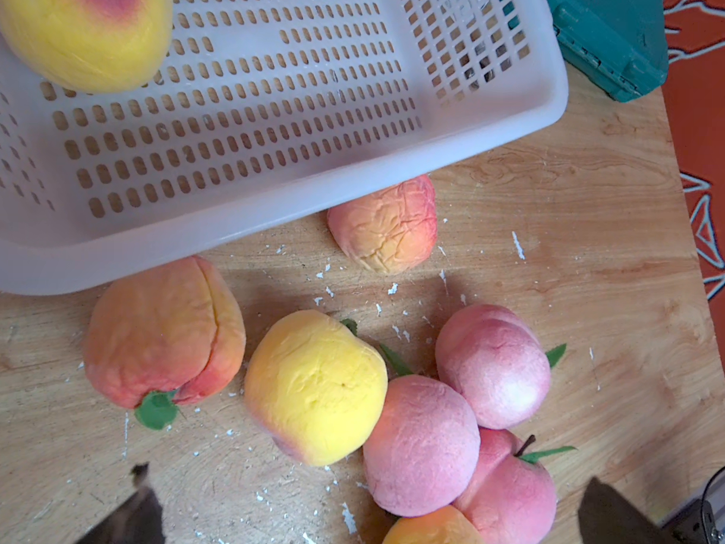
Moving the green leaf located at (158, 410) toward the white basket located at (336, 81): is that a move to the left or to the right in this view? Right
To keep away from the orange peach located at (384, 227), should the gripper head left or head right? Left
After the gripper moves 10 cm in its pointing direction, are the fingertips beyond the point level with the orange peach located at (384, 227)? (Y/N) N
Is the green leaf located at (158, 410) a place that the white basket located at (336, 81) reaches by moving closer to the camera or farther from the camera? Closer
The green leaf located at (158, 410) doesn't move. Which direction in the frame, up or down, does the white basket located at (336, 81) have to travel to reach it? Down
